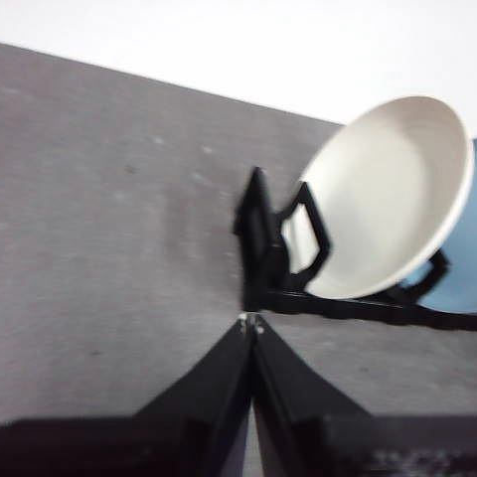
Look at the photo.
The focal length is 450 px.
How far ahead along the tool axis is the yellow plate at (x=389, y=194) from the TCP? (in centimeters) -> 28.8 centimeters
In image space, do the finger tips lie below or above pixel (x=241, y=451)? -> Above
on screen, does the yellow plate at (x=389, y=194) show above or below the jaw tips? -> Above
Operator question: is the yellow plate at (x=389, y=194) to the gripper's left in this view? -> No
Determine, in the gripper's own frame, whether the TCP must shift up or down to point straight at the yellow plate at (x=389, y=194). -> Down
